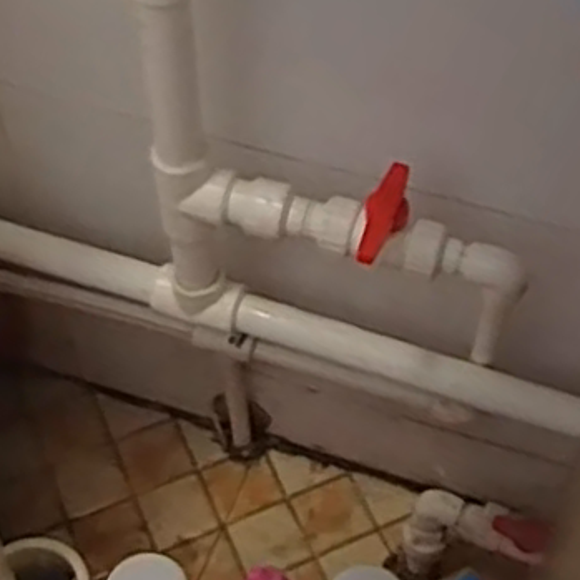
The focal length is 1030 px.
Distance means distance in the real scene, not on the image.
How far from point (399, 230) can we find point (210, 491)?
47.8cm

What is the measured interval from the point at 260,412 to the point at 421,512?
0.750ft

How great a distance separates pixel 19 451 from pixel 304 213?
51.5 cm

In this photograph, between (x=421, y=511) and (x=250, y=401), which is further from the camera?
(x=250, y=401)

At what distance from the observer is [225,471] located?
42.41 inches

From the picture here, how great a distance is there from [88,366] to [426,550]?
419 millimetres

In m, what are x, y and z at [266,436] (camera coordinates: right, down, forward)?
(-0.024, 0.155, 1.088)

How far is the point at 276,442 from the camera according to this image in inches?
42.85

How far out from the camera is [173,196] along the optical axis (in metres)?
0.73

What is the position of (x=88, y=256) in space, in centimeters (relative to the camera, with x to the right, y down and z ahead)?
(-15.9, -2.6, 82.8)

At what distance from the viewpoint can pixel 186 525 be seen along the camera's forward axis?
3.407 feet

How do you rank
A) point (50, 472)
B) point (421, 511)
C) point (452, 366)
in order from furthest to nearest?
point (50, 472) → point (421, 511) → point (452, 366)

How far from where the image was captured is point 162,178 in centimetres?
72.3

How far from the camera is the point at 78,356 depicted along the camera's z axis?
3.690 feet

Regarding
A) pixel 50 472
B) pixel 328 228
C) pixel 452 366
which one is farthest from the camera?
pixel 50 472

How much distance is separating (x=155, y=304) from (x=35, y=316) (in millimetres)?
315

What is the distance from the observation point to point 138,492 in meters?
1.07

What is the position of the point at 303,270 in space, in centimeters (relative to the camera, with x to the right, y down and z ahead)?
(1.1, -1.5, 81.1)

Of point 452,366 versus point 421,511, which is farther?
point 421,511

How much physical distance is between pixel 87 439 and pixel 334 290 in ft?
1.35

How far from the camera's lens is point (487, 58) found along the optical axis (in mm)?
665

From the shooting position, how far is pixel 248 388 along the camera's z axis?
3.480 ft

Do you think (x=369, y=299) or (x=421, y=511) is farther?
(x=421, y=511)
